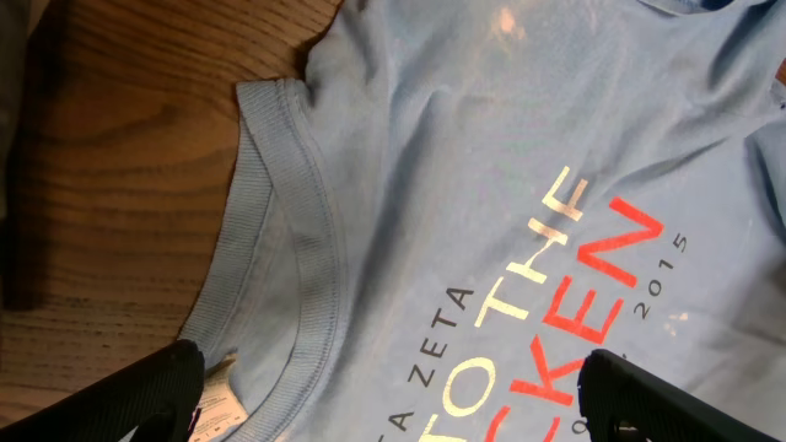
In the gripper frame, the vertical correction needed to align with the small beige neck label is 8.2 cm down.
For the fingers to line up with the small beige neck label, the hand should shift 7.4 cm to the left.
The approach-axis offset between the TCP and the small beige neck label is 4.9 cm.
